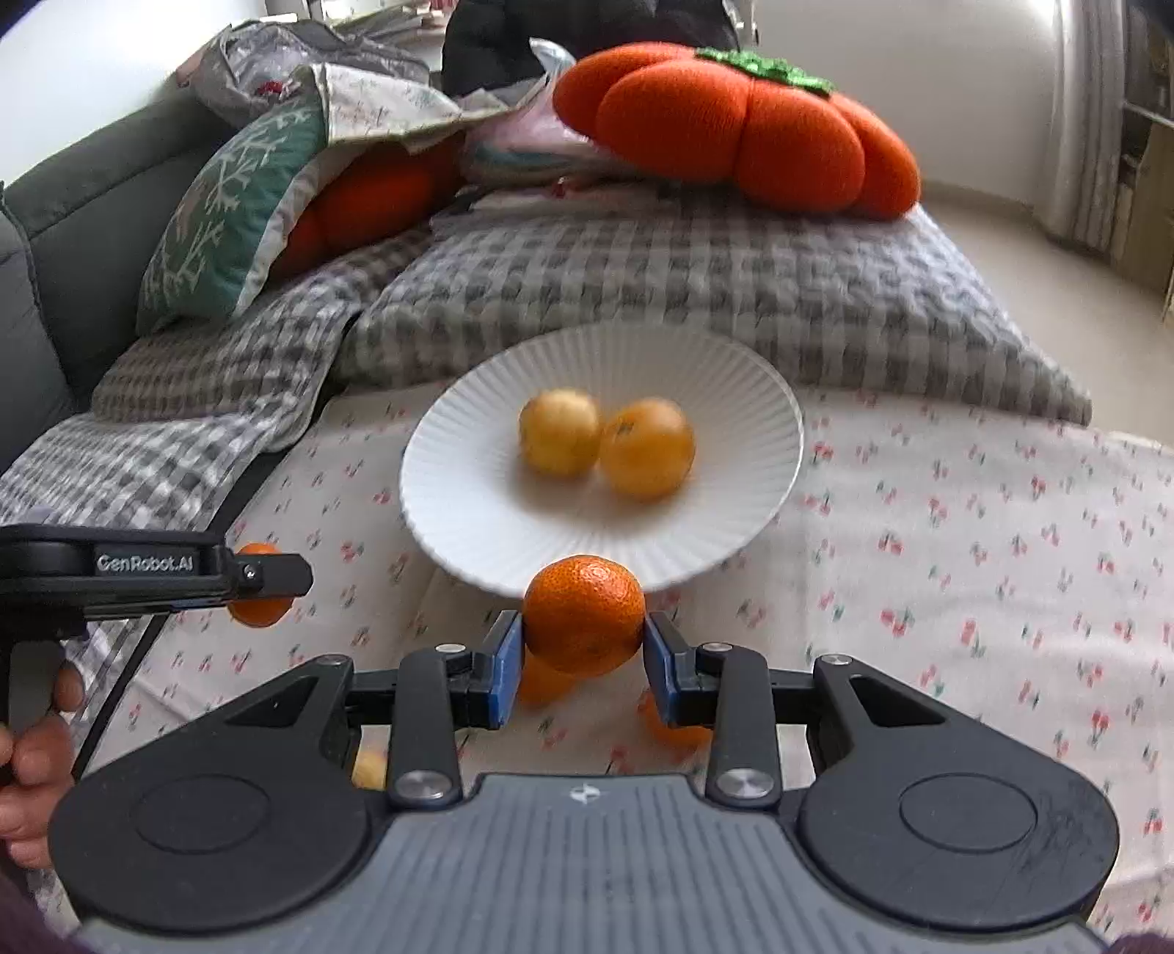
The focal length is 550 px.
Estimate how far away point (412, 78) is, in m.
0.74
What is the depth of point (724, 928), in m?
0.04
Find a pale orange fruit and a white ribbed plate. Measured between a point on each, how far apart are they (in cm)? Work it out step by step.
Pale orange fruit: at (560, 425), depth ≈ 28.8 cm
White ribbed plate: at (478, 511), depth ≈ 27.9 cm
Gap in the image plane ≈ 6.2 cm
Depth gap = 28.8 − 27.9 = 0.9 cm
Total distance = √(gap in the image plane² + depth gap²) = √(6.2² + 0.9²) = 6.3 cm
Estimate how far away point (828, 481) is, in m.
0.28
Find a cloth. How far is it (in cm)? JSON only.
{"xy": [988, 558], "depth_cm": 23.1}
